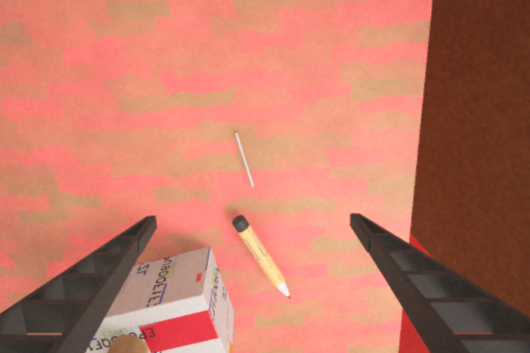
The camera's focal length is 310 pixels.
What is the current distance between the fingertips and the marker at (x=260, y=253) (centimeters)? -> About 18.3 cm.
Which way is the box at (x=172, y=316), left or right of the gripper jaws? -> Left.
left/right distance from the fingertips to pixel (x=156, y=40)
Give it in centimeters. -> 8.8 cm to the left.
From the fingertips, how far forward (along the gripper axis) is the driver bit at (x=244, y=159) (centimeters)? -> About 14.9 cm.
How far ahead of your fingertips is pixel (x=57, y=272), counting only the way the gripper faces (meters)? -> About 0.158 m.
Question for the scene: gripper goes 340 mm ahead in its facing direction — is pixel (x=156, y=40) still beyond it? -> No.
